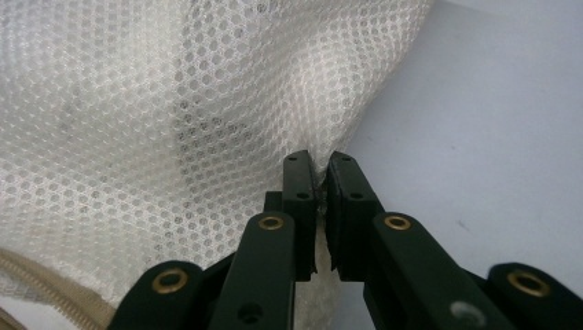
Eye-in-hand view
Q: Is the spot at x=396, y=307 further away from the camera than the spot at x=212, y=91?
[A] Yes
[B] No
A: [B] No
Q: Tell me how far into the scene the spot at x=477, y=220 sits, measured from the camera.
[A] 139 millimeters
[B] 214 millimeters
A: [A] 139 millimeters
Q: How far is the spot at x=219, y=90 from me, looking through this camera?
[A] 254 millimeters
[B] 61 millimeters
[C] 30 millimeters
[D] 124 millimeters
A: [D] 124 millimeters
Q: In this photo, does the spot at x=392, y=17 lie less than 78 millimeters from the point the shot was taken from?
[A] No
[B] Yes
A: [A] No
